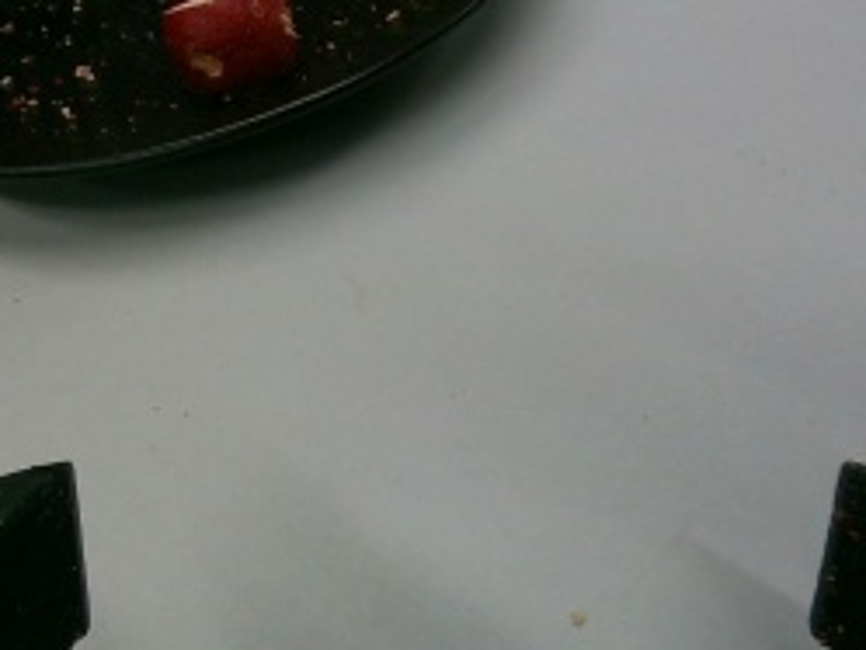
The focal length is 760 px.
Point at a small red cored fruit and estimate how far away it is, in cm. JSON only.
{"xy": [227, 36], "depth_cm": 17.2}
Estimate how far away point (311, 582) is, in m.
0.123
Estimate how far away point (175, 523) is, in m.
0.134
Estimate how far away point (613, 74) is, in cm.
18.4
